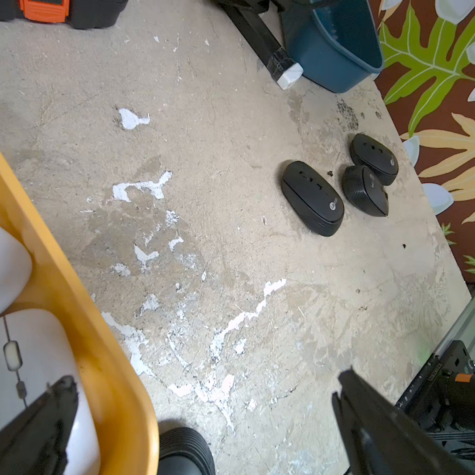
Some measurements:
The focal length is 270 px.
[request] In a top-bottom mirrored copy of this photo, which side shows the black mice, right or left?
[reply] right
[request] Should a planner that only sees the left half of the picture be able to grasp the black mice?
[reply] no
